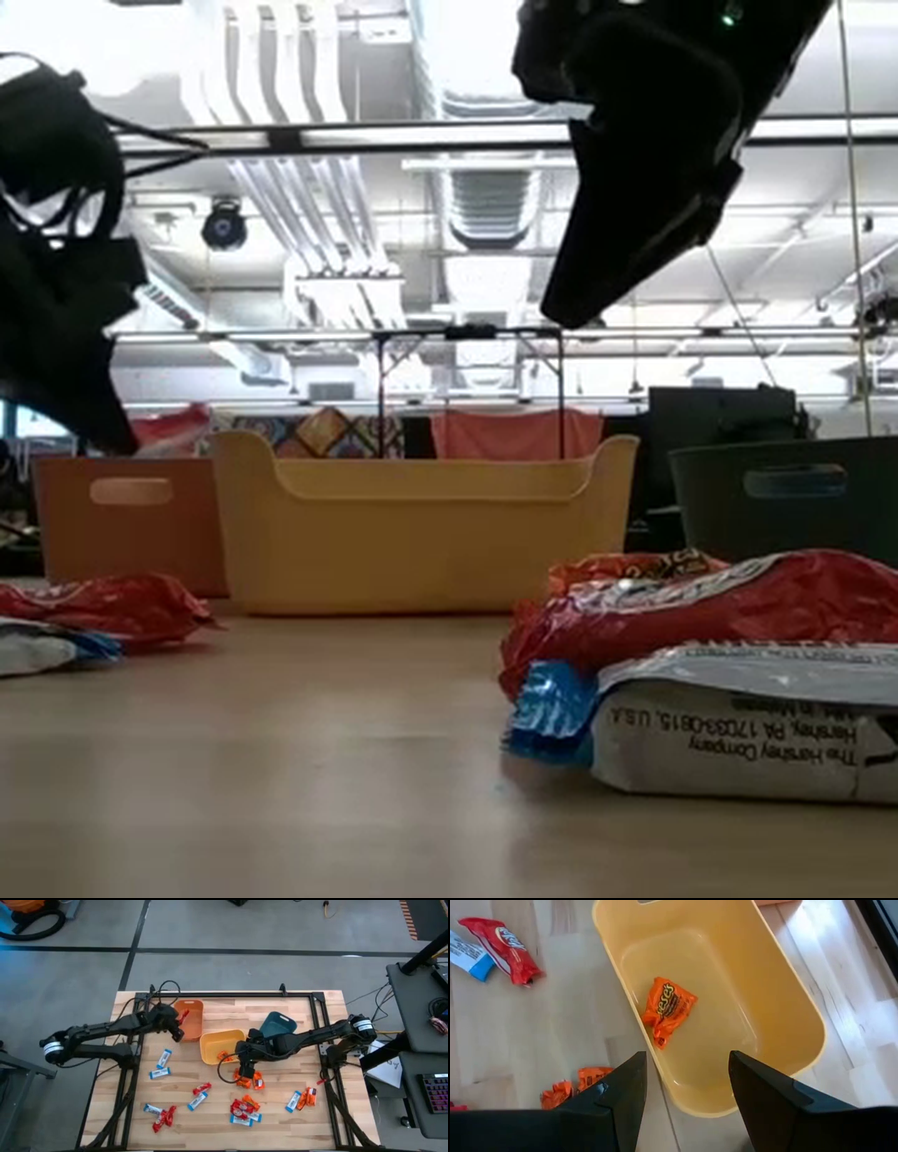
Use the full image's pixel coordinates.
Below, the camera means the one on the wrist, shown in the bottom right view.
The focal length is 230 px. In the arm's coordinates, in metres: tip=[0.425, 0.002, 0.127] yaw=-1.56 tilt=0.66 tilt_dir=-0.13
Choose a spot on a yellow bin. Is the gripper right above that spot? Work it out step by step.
Yellow bin: at (793, 1026)
Spot straight below the gripper: (670, 1079)
Error right in the image ≈ 0.112 m
Error up in the image ≈ 0.046 m
Image right, in the arm's axes = (cos(yaw), sin(yaw)) = (cos(-1.56), sin(-1.56)) = (0.011, -1.000)
Image up, in the arm's axes = (-sin(yaw), cos(yaw)) = (1.000, 0.011)
Move = error right · image right + error up · image up = 0.112 · (0.011, -1.000) + 0.046 · (1.000, 0.011) = (0.047, -0.111) m
Target = tip + move = (0.425, 0.002) + (0.047, -0.111) = (0.472, -0.109) m
Distance to move = √(0.047² + (-0.111)²) = 0.121 m
Lined up (within 0.02 m)? 0.121 ≥ 0.02, so no
